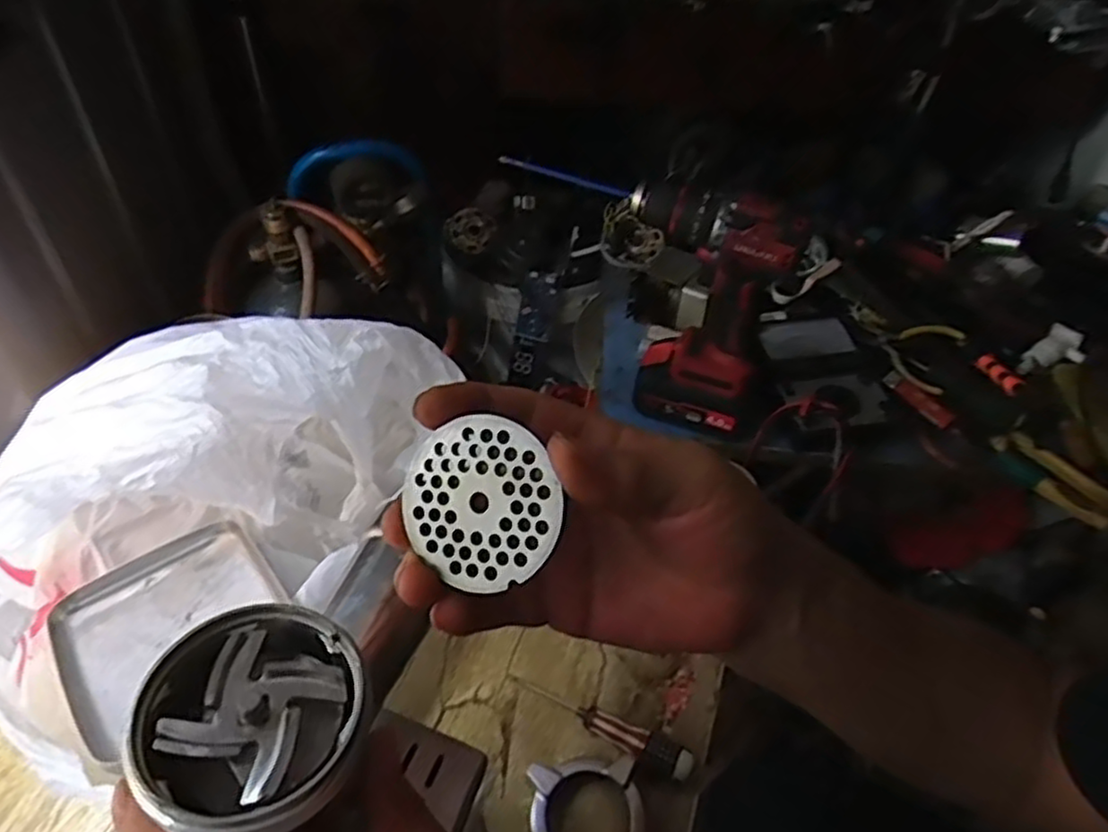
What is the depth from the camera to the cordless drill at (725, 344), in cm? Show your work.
Edges: (718, 194), (718, 440)
Physical span parallel to the image plane: about 23.9 cm
Apparent span = 440 - 194 = 246 px
Focal length: about 720 px
Distance from the camera = focal length * physical span / apparent span = 720 * 23.9 / 246 = 70.0 cm
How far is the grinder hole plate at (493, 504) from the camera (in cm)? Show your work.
Edges: (483, 413), (483, 594)
Physical span parallel to the image plane: about 6.3 cm
Apparent span = 594 - 413 = 181 px
Distance from the camera = focal length * physical span / apparent span = 720 * 6.3 / 181 = 25.1 cm
